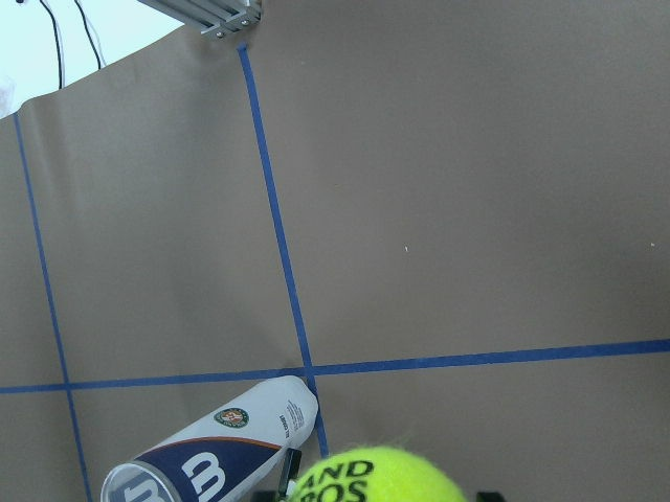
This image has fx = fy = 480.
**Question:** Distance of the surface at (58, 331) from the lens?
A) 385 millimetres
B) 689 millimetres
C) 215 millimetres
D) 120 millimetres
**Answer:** B) 689 millimetres

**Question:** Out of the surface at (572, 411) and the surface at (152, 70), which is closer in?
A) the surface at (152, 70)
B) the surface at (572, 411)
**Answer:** B) the surface at (572, 411)

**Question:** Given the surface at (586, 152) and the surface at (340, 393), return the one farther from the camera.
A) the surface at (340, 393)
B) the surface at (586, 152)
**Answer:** A) the surface at (340, 393)

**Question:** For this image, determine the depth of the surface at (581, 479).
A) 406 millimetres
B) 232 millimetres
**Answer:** A) 406 millimetres

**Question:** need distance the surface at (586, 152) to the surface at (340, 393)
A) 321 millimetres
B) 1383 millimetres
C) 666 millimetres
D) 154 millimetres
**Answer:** A) 321 millimetres

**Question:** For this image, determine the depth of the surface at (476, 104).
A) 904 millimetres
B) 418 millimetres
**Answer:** B) 418 millimetres

